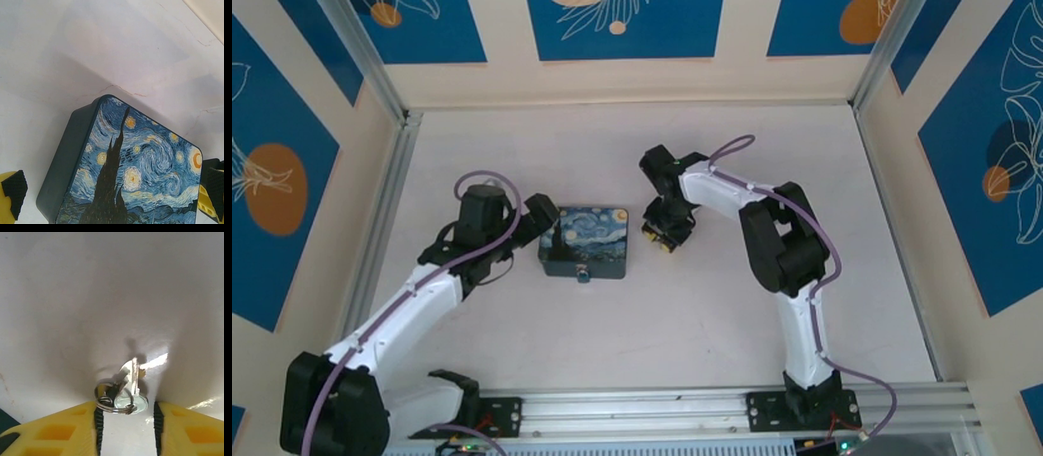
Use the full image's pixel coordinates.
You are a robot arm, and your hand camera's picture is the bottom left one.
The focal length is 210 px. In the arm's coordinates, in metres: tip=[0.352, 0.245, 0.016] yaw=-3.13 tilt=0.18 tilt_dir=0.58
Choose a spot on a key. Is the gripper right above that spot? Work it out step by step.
Key: pixel (130, 379)
Spot straight below the gripper: (129, 411)
Offset right in the picture ~ 0.000 m
Offset up in the picture ~ 0.019 m
Picture right, in the arm's axes = (cos(yaw), sin(yaw)) = (cos(-3.13), sin(-3.13)) = (-1.000, -0.012)
Picture up, in the arm's axes = (-sin(yaw), cos(yaw)) = (0.012, -1.000)
Move = offset right * picture right + offset up * picture up = 0.000 * (-1.000, -0.012) + 0.019 * (0.012, -1.000) = (0.000, -0.019) m
Goal = tip + move = (0.352, 0.245) + (0.000, -0.019) = (0.352, 0.226) m
Length of the move = sqrt(0.000**2 + (-0.019)**2) = 0.019 m
Lined up (within 0.02 m)? 0.019 < 0.02, so yes
